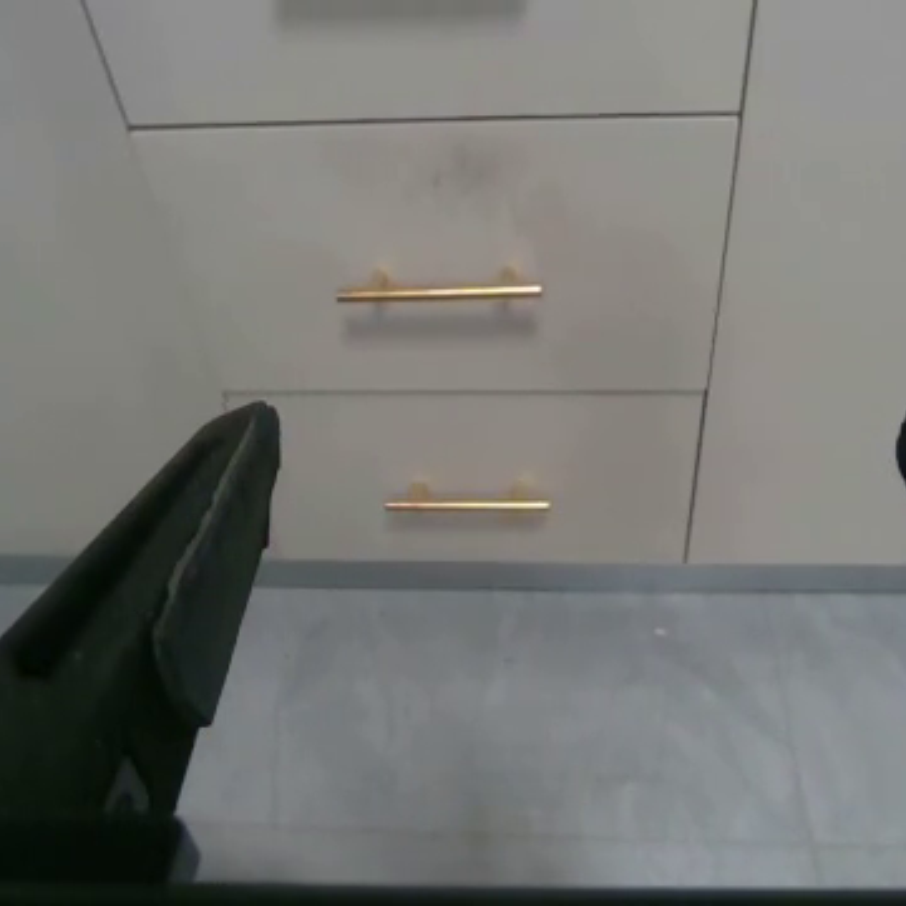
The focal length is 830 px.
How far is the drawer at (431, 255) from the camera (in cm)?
59.2
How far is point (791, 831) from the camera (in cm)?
70.1
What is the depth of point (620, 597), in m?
0.89
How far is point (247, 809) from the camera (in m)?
0.74
